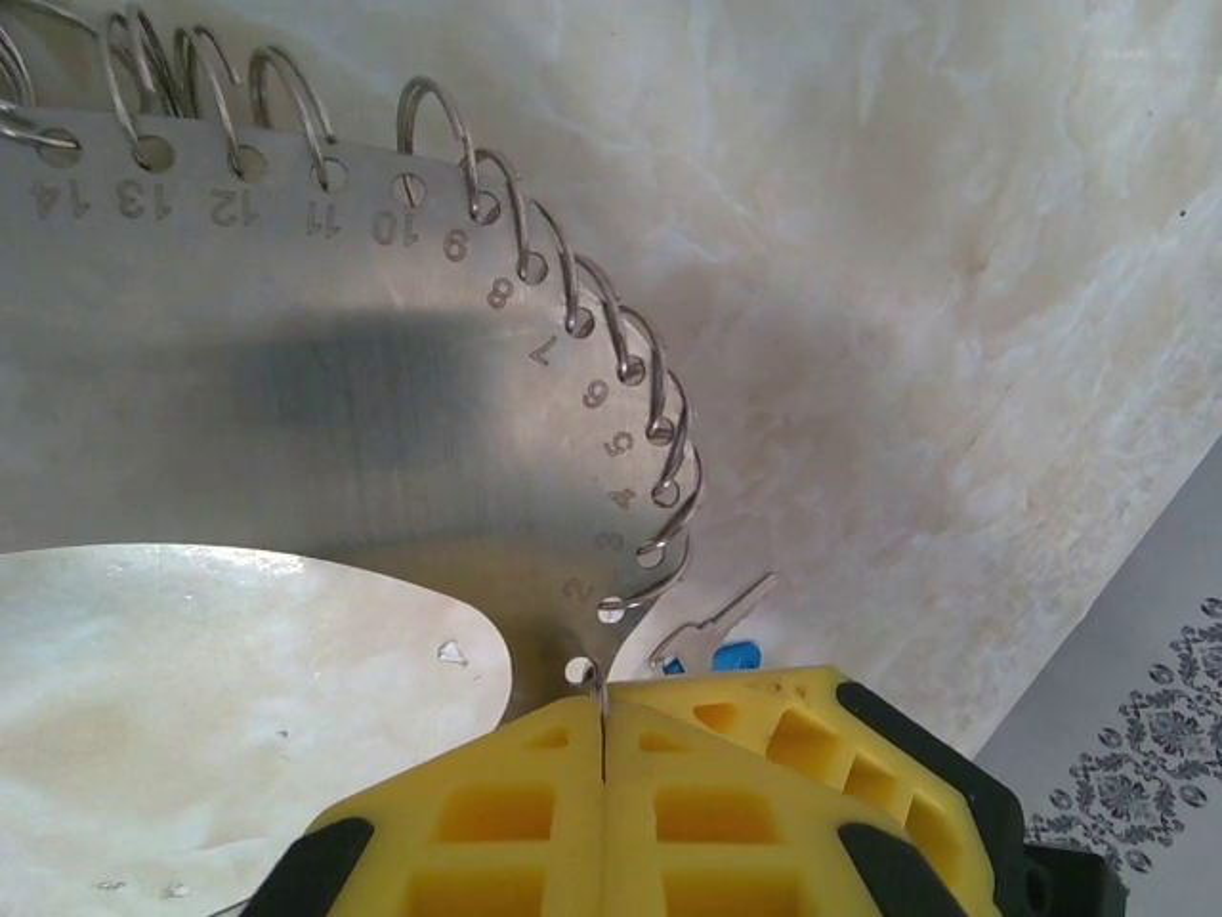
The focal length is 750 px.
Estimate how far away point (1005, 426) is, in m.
0.299
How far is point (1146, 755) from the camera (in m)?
0.536
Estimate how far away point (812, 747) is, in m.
0.116
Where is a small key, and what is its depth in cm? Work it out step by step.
Pixel: (694, 640)
Edge pixels: (681, 661), (768, 573)
Span in the image = √((768 − 681)² + (661 − 573)²) = 124 px
Actual span ≈ 4.1 cm
Depth = focal length × actual span ÷ span in the image = 750 × 4.1 ÷ 124 = 24.8 cm
